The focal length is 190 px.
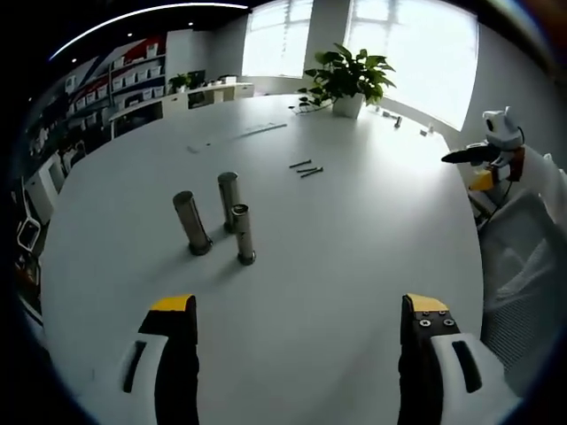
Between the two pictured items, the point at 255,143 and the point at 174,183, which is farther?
the point at 255,143

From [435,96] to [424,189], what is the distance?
7.567 feet

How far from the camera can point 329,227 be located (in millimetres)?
222

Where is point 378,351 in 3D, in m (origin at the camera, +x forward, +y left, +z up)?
(0.118, -0.071, -0.116)

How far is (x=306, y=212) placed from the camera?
238 millimetres

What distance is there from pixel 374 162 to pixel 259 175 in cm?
26.4

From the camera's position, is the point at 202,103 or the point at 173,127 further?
the point at 202,103

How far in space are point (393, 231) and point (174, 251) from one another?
271 mm

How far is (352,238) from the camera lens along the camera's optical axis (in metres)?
0.213

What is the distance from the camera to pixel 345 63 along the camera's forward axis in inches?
24.40

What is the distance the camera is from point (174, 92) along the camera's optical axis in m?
2.170

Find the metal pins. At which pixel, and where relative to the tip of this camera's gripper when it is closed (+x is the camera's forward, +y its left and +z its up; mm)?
[229, 195], offset (55, 66, 79)

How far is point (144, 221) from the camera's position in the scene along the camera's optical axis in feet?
0.633

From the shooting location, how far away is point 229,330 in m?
0.124

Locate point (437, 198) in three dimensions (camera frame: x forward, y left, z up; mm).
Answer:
(316, -302, 37)

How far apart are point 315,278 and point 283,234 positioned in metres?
0.063

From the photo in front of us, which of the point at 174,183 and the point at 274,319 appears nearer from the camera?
the point at 274,319

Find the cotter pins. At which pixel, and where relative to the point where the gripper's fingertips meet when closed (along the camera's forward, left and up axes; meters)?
[306, 170], offset (0.200, -0.017, 0.137)

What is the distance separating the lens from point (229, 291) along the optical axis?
0.494 ft
